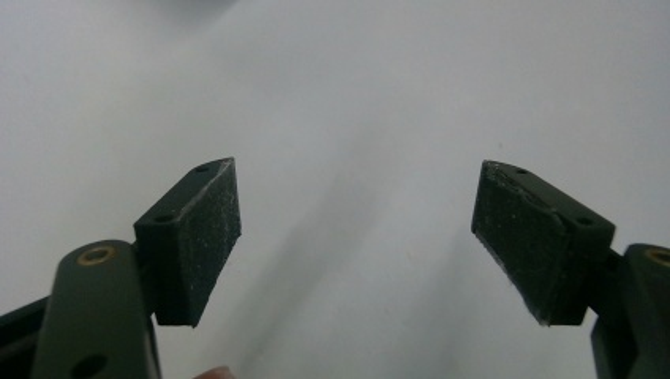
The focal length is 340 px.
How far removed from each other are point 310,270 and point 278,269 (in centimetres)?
1.4

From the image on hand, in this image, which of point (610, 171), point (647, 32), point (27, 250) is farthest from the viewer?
point (647, 32)

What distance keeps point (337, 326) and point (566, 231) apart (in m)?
0.105

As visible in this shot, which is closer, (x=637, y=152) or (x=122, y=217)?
(x=122, y=217)

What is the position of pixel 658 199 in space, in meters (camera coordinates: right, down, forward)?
(0.167, 0.005, 0.176)

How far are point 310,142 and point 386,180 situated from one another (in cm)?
4.3

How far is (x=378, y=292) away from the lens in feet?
0.510

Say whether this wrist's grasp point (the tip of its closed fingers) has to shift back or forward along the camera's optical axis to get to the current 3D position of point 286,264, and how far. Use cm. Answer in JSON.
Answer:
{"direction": "forward", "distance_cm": 4.9}

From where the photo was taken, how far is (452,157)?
17.6 cm

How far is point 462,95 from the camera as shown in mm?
186

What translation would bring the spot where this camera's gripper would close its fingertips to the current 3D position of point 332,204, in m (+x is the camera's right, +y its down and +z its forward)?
(-0.006, 0.012, 0.058)

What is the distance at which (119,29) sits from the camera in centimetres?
18.5

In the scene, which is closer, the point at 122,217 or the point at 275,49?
the point at 122,217

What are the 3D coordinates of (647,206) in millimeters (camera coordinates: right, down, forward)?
(160, 8, 175)

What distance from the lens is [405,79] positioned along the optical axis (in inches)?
7.35

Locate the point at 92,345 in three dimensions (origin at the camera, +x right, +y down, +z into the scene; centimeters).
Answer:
(-3.6, 2.3, 5.1)

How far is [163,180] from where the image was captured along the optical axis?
164 millimetres

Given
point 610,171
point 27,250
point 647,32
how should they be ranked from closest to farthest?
point 27,250 < point 610,171 < point 647,32

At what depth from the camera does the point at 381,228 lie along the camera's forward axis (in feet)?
0.538

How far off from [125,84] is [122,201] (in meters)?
0.063

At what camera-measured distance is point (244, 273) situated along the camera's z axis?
15.5 cm

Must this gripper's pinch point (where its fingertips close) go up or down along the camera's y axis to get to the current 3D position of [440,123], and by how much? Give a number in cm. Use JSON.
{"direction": "up", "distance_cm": 3.0}

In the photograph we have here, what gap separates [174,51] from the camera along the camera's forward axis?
18.4 centimetres

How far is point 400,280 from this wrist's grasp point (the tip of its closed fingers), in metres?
0.073

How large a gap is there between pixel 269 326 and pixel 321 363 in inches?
1.08

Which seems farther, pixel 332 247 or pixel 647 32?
pixel 647 32

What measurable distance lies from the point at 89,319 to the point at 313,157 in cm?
12.7
